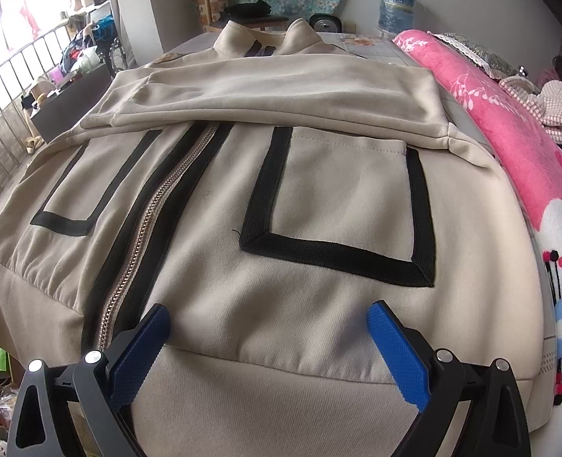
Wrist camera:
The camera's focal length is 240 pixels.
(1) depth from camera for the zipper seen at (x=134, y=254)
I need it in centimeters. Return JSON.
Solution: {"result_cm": 12.9}
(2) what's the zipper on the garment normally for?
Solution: fastening and opening it
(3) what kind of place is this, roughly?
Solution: It looks like a cluttered indoor room with a railing off to the left.
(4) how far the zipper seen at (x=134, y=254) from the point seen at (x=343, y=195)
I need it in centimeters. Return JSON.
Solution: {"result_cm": 13.7}
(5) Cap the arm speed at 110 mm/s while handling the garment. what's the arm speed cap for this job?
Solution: 110 mm/s
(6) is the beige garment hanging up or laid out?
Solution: laid out flat
